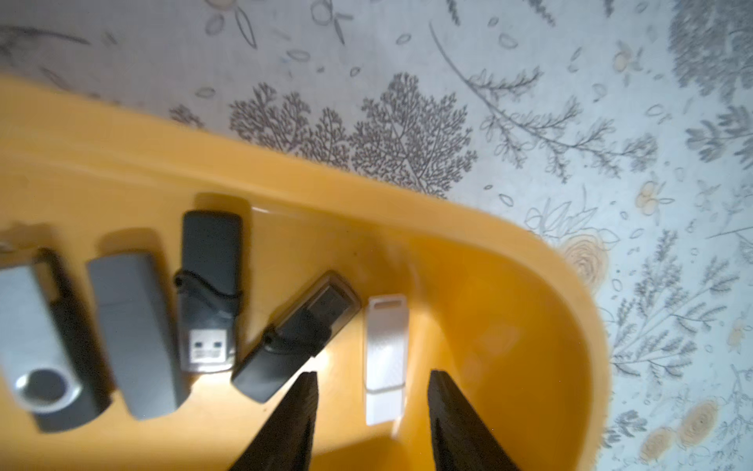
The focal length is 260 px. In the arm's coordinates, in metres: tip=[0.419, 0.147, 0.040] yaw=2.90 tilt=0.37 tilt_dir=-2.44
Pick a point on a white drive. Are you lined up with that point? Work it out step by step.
White drive: at (384, 355)
Spot straight below the gripper: (367, 360)
Error right in the picture ≈ 0.008 m
Error up in the picture ≈ 0.002 m
Picture right, in the arm's axes = (cos(yaw), sin(yaw)) = (cos(2.90), sin(2.90)) = (-0.971, 0.239)
Picture up, in the arm's axes = (-sin(yaw), cos(yaw)) = (-0.239, -0.971)
Move = error right · picture right + error up · picture up = 0.008 · (-0.971, 0.239) + 0.002 · (-0.239, -0.971) = (-0.008, 0.000) m
Target = tip + move = (0.419, 0.147) + (-0.008, 0.000) = (0.411, 0.147) m
Length of the move = √((-0.008)² + 0.000²) = 0.008 m
Lined up (within 0.02 m)? 0.008 < 0.02, so yes
